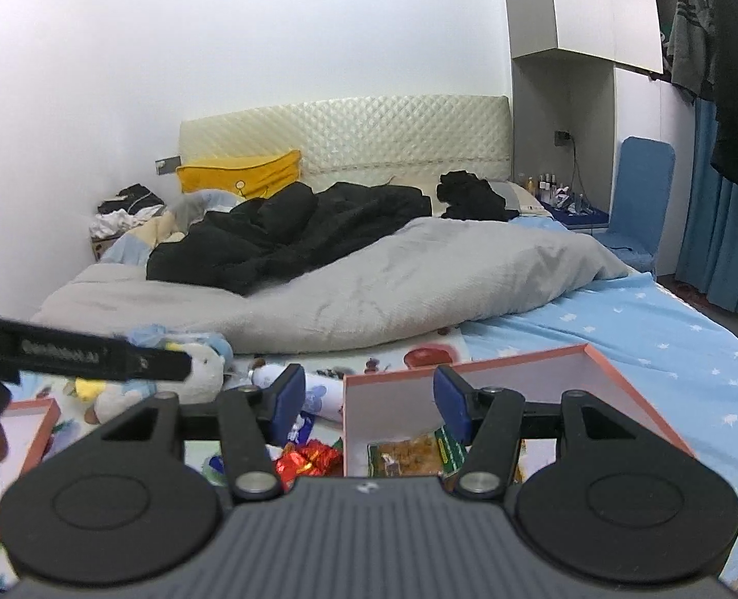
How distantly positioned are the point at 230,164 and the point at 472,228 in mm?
1333

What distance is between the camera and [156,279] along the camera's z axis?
863 mm

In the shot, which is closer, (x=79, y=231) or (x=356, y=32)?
(x=79, y=231)

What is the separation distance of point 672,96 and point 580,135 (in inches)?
25.71

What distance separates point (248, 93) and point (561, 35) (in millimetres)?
1600

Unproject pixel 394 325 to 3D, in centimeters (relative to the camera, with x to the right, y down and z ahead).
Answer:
(4.4, 4.5, 67.0)

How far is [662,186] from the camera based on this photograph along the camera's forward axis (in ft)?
4.090

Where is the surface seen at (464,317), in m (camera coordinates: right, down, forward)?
(0.176, 0.034, 0.693)

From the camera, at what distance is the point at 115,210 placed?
5.278ft

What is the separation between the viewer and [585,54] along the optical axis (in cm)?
127.7

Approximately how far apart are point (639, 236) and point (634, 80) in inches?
32.11

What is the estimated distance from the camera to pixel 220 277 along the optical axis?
79.6cm

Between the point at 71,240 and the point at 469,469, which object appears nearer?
the point at 469,469

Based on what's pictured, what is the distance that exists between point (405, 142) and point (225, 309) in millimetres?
1477

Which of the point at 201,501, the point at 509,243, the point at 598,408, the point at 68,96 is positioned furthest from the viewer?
the point at 68,96

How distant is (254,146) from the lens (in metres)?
1.786

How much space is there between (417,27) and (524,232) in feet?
5.015

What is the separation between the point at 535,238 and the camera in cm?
79.1

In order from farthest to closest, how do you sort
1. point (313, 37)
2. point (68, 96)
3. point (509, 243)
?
point (313, 37)
point (68, 96)
point (509, 243)

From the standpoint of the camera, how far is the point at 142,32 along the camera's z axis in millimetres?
1502

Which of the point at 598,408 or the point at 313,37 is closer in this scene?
the point at 598,408

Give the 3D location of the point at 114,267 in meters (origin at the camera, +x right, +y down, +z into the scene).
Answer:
(-0.811, -0.093, 1.013)

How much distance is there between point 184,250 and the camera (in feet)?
2.707
